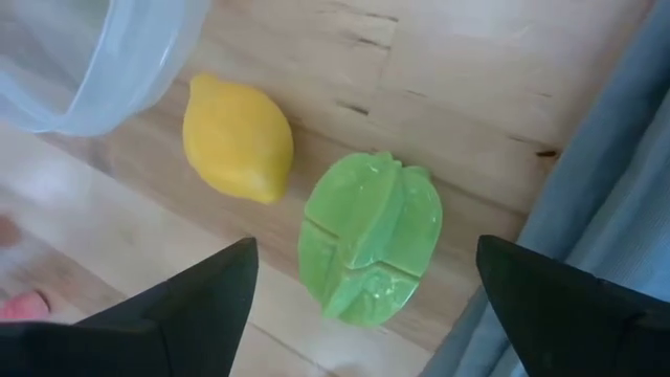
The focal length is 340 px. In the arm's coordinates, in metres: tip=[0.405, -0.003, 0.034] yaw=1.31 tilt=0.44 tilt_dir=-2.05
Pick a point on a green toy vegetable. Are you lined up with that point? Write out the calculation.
Green toy vegetable: at (373, 208)
Where the gripper would land: (371, 246)
Error right in the picture: about -0.002 m
Error up in the picture: about 0.011 m
Picture right, in the arm's axes = (cos(yaw), sin(yaw)) = (cos(1.31), sin(1.31)) = (0.258, 0.966)
Picture up, in the arm's axes = (-sin(yaw), cos(yaw)) = (-0.966, 0.258)
Move = error right * picture right + error up * picture up = -0.002 * (0.258, 0.966) + 0.011 * (-0.966, 0.258) = (-0.011, 0.001) m
Target = tip + move = (0.405, -0.003) + (-0.011, 0.001) = (0.394, -0.002) m
Length of the move = sqrt((-0.011)^2 + 0.001^2) = 0.011 m
Lined up (within 0.02 m)? 0.011 < 0.02, so yes
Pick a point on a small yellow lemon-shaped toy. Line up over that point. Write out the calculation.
Small yellow lemon-shaped toy: at (238, 140)
Where the gripper would land: (371, 246)
Error right in the picture: about -0.056 m
Error up in the picture: about 0.031 m
Picture right, in the arm's axes = (cos(yaw), sin(yaw)) = (cos(1.31), sin(1.31)) = (0.258, 0.966)
Picture up, in the arm's axes = (-sin(yaw), cos(yaw)) = (-0.966, 0.258)
Move = error right * picture right + error up * picture up = -0.056 * (0.258, 0.966) + 0.031 * (-0.966, 0.258) = (-0.044, -0.046) m
Target = tip + move = (0.405, -0.003) + (-0.044, -0.046) = (0.361, -0.049) m
Length of the move = sqrt((-0.044)^2 + (-0.046)^2) = 0.064 m
Lined up before moving (within 0.02 m)? 0.064 >= 0.02, so no
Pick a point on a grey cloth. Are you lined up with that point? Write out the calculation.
Grey cloth: at (599, 220)
Where the gripper would land: (371, 246)
Error right in the picture: about 0.066 m
Error up in the picture: about 0.009 m
Picture right, in the arm's axes = (cos(yaw), sin(yaw)) = (cos(1.31), sin(1.31)) = (0.258, 0.966)
Picture up, in the arm's axes = (-sin(yaw), cos(yaw)) = (-0.966, 0.258)
Move = error right * picture right + error up * picture up = 0.066 * (0.258, 0.966) + 0.009 * (-0.966, 0.258) = (0.008, 0.066) m
Target = tip + move = (0.405, -0.003) + (0.008, 0.066) = (0.413, 0.063) m
Length of the move = sqrt(0.008^2 + 0.066^2) = 0.066 m
Lined up (within 0.02 m)? 0.066 >= 0.02, so no
